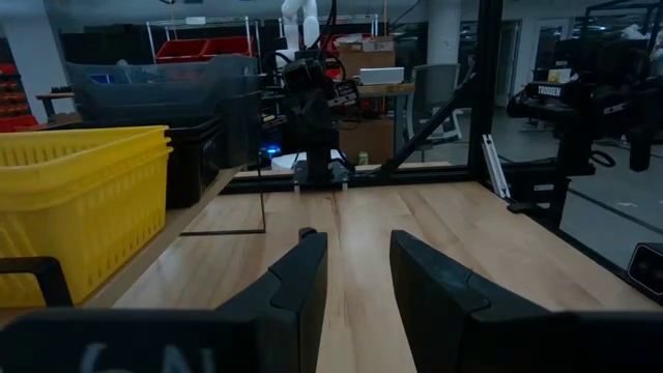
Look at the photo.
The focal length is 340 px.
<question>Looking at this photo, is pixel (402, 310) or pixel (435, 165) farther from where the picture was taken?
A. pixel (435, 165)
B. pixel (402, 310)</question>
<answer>A.</answer>
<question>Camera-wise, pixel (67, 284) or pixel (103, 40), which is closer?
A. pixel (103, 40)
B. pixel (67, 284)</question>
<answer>B.</answer>
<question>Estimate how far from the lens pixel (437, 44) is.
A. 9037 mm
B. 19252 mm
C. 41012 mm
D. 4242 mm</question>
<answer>D.</answer>
